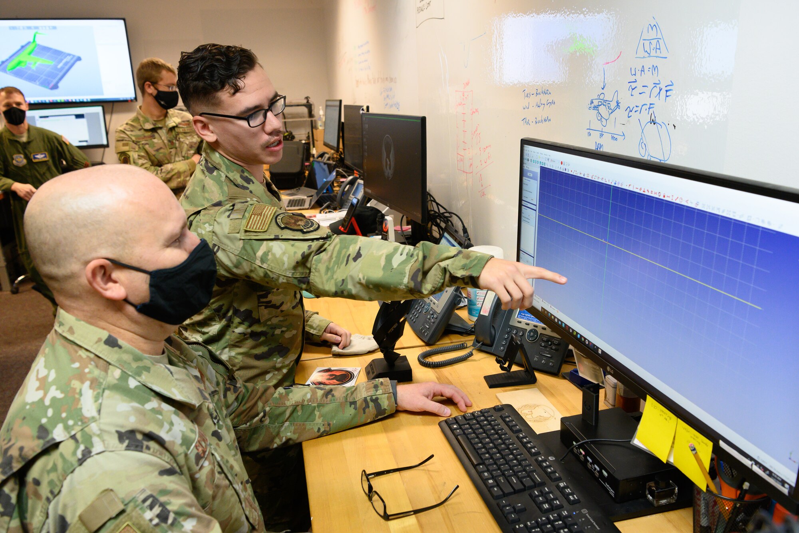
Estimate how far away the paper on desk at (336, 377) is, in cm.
139.6
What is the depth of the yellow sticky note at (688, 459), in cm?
78.2
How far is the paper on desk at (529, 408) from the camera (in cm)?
116.5
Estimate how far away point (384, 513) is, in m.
0.931
